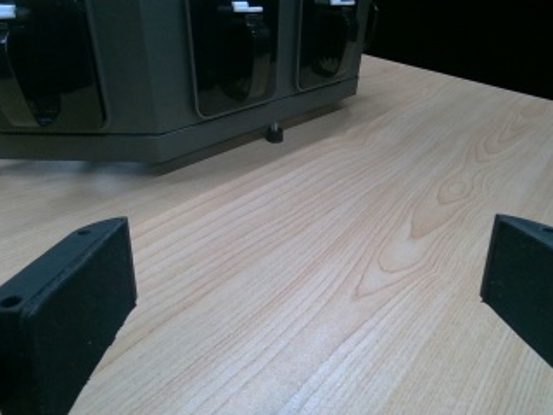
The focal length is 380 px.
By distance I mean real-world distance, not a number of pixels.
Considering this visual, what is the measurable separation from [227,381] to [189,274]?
66mm

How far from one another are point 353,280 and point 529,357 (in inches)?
3.38

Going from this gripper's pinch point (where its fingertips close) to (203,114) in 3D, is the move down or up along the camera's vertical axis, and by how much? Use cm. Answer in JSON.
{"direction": "up", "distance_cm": 7.8}

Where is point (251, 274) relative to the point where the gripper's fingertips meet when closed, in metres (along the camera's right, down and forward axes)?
(-0.021, 0.028, 0.089)

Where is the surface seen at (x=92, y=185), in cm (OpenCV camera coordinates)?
(-13.2, -1.5, 26.5)

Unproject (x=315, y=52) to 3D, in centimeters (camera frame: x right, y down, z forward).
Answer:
(3.6, -14.4, 35.0)

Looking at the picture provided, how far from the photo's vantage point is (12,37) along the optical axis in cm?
20.6

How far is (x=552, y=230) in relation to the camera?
8.6 cm

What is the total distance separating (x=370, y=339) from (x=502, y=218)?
0.100 m

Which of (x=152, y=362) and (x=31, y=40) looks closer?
(x=152, y=362)

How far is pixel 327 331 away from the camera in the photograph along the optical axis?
175mm

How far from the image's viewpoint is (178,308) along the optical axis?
17.7cm

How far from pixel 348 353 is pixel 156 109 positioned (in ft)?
0.641

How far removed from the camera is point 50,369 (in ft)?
0.197

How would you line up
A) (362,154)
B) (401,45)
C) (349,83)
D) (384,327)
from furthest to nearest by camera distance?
(401,45) → (349,83) → (362,154) → (384,327)

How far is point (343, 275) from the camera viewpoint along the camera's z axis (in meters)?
0.208

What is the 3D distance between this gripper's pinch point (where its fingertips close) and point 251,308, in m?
0.082

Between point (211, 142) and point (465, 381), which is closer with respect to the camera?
point (465, 381)

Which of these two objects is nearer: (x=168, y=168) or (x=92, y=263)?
(x=92, y=263)

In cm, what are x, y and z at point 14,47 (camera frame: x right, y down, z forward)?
(-14.8, -9.1, 20.7)

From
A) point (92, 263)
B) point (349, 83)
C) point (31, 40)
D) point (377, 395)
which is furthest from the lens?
point (349, 83)

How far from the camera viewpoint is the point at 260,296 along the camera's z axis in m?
0.189

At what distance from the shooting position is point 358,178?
31.1 cm

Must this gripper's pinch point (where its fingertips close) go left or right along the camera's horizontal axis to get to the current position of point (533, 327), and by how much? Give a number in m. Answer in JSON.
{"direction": "right", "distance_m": 0.051}

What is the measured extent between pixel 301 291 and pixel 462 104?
0.455 m

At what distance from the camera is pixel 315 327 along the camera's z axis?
0.176 m
